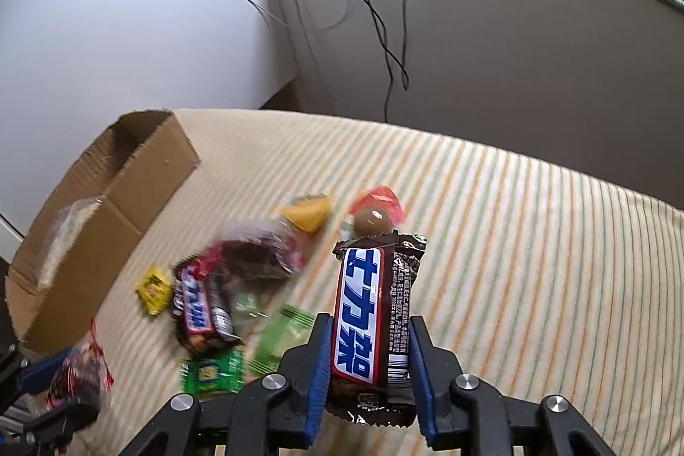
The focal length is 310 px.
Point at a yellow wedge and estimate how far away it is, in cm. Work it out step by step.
Position in the image: (307, 213)
Edge pixels: (291, 225), (329, 197)
Size in the image = sqrt((329 - 291)**2 + (225 - 197)**2) = 47 px
Actual size ~ 3.0 cm
Depth = focal length * actual size / size in the image = 310 * 3.0 / 47 = 19.8 cm
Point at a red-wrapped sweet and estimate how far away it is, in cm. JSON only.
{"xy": [376, 210], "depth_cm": 19.0}
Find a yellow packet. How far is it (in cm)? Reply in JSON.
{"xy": [153, 291], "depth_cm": 18.7}
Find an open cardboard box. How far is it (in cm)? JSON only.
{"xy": [131, 192], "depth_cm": 20.1}
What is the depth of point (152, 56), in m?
0.30
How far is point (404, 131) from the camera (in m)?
0.25
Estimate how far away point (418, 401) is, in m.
0.08
